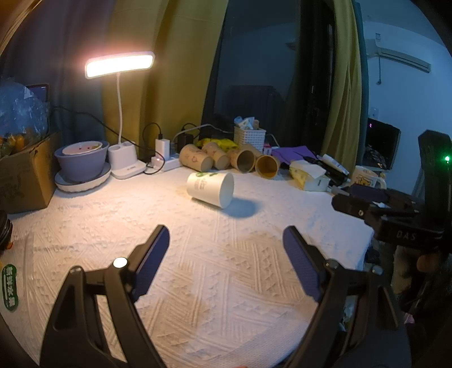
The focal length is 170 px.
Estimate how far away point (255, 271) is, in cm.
21.1
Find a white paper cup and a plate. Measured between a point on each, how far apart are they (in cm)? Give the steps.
White paper cup: pixel (214, 188), depth ≈ 31.5 cm
Plate: pixel (82, 147), depth ≈ 35.6 cm
Offset in the image plane ≈ 39.6 cm
Depth offset = 35.6 - 31.5 = 4.1 cm
Distance = √(offset in the image plane² + depth offset²) = √(39.6² + 4.1²) = 39.8 cm
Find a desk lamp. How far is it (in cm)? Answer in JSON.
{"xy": [126, 165], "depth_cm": 43.6}
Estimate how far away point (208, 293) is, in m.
0.17
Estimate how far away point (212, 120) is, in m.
0.66
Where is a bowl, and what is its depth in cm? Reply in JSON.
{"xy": [82, 168], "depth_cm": 30.2}
